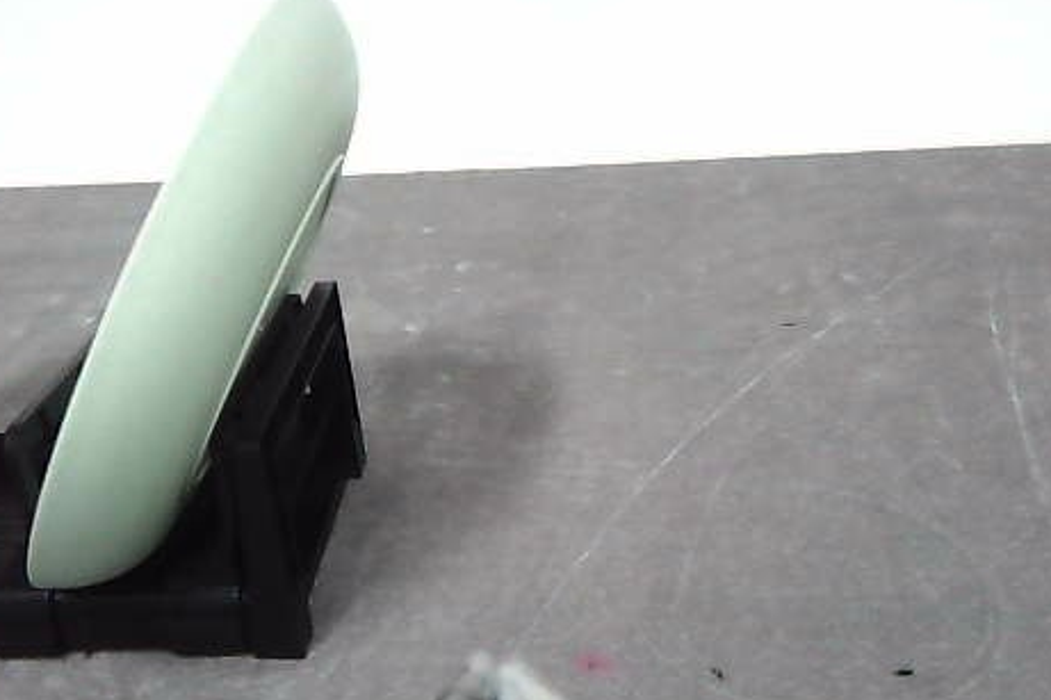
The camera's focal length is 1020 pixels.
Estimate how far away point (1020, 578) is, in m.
0.327
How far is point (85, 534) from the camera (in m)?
0.262
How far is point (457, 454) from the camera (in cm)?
41.7
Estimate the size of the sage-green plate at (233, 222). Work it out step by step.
Physical size: about 17.5 cm
Edge pixels: (55, 587), (336, 11)
Size in pixels = sqrt((336 - 55)^2 + (587 - 11)^2) = 641 px
